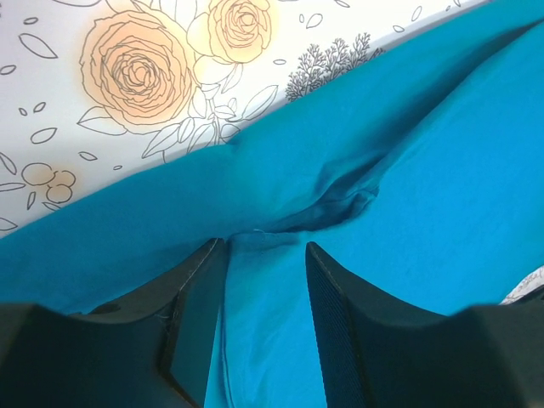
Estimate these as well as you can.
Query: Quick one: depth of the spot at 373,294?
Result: Roughly 0.085 metres.
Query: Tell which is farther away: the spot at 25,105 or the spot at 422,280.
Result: Looks like the spot at 422,280.
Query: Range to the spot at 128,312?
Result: The camera is 0.069 metres from the spot at 128,312.
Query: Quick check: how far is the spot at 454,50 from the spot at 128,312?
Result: It's about 0.189 metres.
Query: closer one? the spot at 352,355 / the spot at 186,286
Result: The spot at 352,355 is nearer.
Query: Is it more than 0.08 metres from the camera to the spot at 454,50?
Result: yep
